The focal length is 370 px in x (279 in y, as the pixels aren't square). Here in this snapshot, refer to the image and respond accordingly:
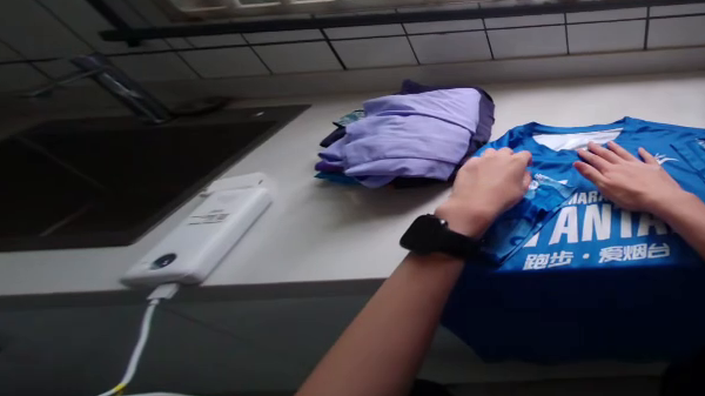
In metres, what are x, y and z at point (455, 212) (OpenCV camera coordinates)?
(0.077, 0.020, 0.331)

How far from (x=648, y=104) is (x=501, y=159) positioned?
336mm

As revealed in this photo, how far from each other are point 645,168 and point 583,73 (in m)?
0.39

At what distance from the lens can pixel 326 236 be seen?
1.648ft

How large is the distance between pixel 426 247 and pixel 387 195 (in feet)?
0.66

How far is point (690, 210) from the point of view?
25.9 cm

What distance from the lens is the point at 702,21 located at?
1.345 ft

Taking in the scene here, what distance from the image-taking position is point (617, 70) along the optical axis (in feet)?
1.85

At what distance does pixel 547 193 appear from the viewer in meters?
0.40

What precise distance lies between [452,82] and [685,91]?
0.47 m

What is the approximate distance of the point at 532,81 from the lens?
2.169 feet

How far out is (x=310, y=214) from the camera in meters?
0.55

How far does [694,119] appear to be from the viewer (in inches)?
15.13

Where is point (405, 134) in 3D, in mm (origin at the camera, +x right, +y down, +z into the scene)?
(51, -97, 481)

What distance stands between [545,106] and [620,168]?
0.829ft

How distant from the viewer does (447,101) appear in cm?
51.5

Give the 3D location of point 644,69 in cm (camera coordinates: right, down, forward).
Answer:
(50.9, -31.7, 53.8)
